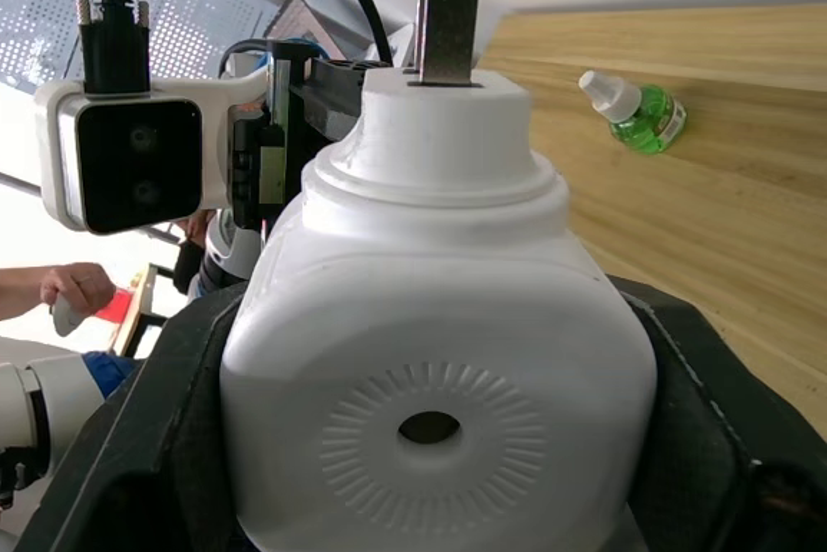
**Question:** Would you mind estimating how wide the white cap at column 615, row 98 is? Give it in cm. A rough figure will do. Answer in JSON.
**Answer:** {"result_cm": 3}

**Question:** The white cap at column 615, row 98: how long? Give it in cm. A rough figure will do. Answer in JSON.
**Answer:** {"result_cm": 5}

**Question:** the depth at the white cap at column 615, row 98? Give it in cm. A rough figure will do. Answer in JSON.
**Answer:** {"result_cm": 42}

